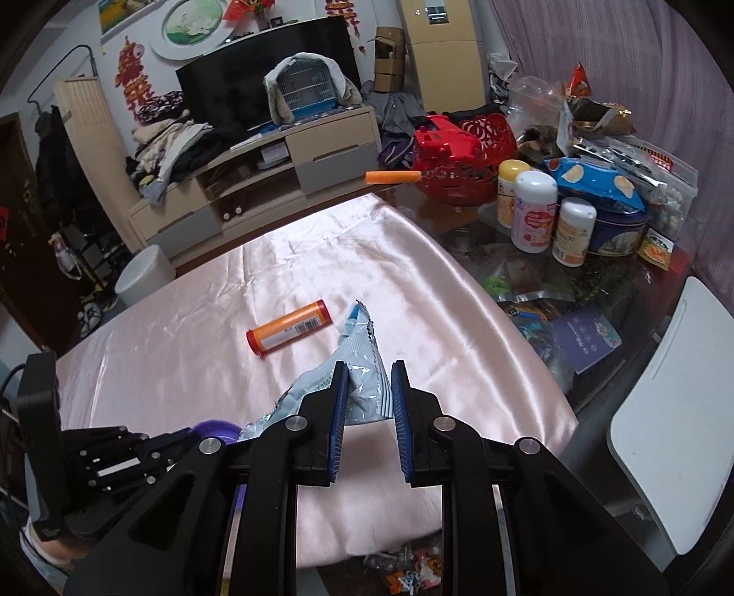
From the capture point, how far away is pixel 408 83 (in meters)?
1.44

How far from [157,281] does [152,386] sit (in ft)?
3.35

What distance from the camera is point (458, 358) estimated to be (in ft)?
0.82

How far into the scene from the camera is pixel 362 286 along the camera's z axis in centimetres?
35.1

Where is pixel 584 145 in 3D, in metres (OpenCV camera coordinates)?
(0.356, -0.256, 0.302)

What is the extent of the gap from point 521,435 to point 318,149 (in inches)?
58.19

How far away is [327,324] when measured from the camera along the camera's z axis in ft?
1.05

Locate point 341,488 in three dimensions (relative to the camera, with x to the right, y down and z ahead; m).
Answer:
(-0.020, 0.151, 0.190)

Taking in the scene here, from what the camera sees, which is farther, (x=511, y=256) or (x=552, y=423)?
(x=511, y=256)

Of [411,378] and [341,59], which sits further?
[341,59]

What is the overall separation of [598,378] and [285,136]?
1510 mm

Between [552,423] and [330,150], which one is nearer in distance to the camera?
[552,423]

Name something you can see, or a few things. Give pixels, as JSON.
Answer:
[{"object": "silver foil wrapper", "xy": [353, 366]}, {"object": "white chair", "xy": [664, 422]}]

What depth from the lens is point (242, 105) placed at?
4.143 ft

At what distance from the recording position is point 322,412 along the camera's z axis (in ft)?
0.28

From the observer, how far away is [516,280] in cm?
41.0

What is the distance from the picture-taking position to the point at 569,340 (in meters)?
0.36

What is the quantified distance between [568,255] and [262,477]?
0.39 metres
